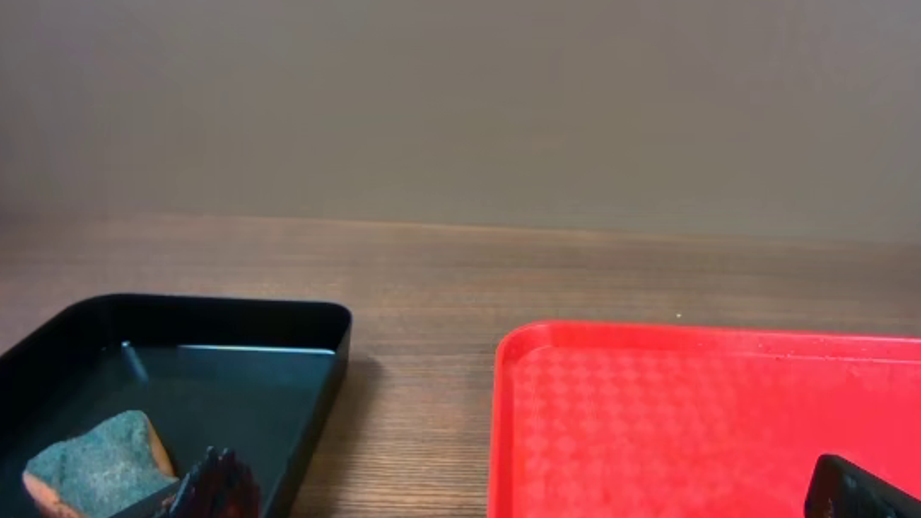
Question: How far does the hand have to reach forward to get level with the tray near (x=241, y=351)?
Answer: 25.8 cm

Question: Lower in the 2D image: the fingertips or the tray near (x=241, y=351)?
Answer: The fingertips

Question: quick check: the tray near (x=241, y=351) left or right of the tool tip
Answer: Left

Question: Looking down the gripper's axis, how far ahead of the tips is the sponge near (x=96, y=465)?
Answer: 12.2 cm

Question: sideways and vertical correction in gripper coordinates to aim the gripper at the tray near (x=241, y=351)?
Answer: Left by 20.4 cm / down by 13.7 cm

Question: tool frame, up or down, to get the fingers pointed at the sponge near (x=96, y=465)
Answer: Down

